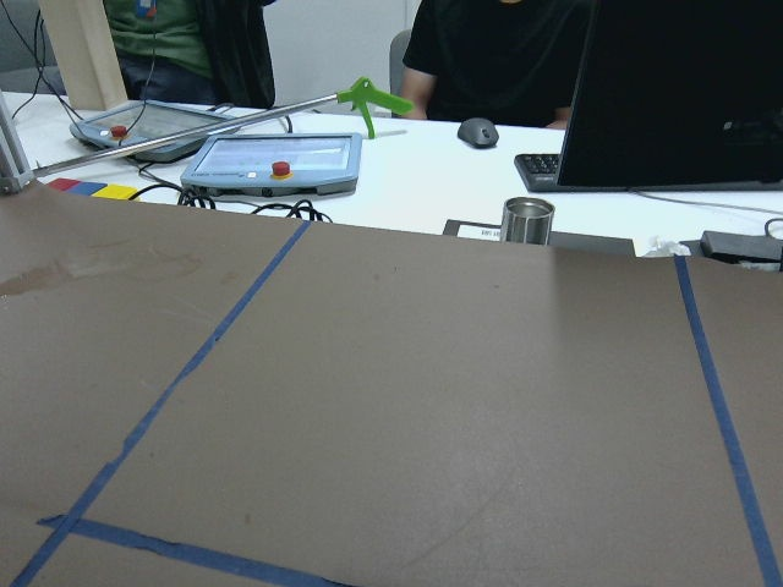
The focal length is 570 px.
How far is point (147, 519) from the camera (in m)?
0.338
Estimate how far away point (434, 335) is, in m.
0.482
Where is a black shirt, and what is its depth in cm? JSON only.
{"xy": [504, 60], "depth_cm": 133.7}
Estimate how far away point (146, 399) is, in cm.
42.1
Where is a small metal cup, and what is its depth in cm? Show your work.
Location: (526, 214)
Edge pixels: (503, 217), (550, 223)
Apparent span = sqrt((550 - 503)^2 + (223 - 217)^2) = 47 px
Physical span: about 5.2 cm
Depth = focal length * physical span / apparent span = 570 * 5.2 / 47 = 63.1 cm
